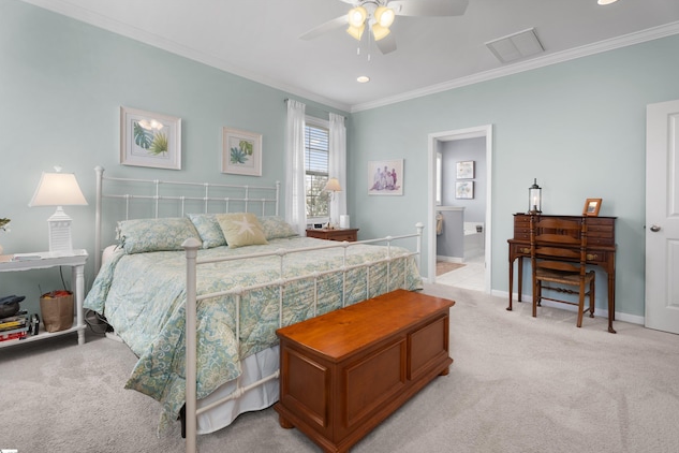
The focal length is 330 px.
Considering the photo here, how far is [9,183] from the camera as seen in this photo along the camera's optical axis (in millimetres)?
2649

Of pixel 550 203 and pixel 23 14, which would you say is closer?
pixel 23 14

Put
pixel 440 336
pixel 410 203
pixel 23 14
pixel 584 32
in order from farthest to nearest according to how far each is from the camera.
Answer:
pixel 410 203, pixel 584 32, pixel 23 14, pixel 440 336

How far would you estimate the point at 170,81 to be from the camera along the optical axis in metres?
3.47

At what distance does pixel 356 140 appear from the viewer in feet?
18.3

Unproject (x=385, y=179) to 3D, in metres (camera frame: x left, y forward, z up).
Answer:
(-0.72, 5.20, 0.73)

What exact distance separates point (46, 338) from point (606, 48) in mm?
5750

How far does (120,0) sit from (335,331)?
3.11 metres

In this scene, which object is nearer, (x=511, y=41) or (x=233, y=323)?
(x=233, y=323)

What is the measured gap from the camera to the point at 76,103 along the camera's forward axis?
292 cm

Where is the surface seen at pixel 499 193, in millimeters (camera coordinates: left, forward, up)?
(-1957, 4091, 401)

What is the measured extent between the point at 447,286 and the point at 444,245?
2.25m

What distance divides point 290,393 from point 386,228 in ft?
12.4

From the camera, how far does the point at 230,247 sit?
3.04m

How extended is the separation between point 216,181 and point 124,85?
1247 mm

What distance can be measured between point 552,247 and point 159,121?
4.21 metres

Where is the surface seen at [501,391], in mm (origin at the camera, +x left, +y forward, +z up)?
(-1001, 2063, -1018)

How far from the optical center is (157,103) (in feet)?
11.1

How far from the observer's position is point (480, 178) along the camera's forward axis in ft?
25.1

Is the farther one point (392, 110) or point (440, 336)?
point (392, 110)

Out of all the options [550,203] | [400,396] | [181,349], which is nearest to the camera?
[181,349]

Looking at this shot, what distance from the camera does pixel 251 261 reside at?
7.90ft

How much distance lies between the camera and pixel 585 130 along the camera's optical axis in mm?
3496
